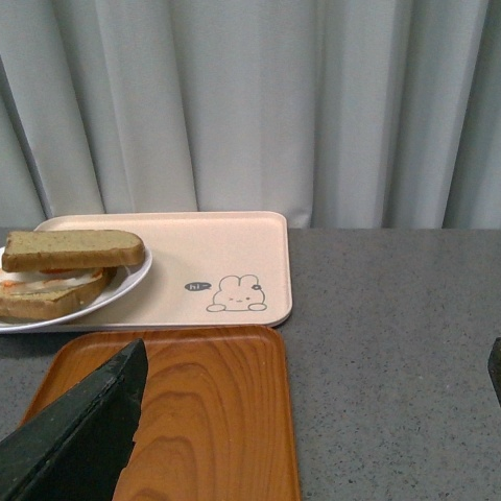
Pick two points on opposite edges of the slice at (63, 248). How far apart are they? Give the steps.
Actual size ~ 14.6 cm
Edges: (5, 251), (143, 246)
Size in pixels = sqrt((143 - 5)**2 + (251 - 246)**2) = 138 px
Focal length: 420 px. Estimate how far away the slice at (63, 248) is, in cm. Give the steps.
Depth = focal length * actual size / size in pixels = 420 * 14.6 / 138 = 44.4 cm
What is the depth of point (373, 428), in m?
0.344
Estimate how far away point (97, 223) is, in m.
0.646
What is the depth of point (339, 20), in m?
0.516
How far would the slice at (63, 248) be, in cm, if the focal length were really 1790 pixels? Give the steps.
Depth = focal length * actual size / size in pixels = 1790 * 14.6 / 138 = 189.4 cm
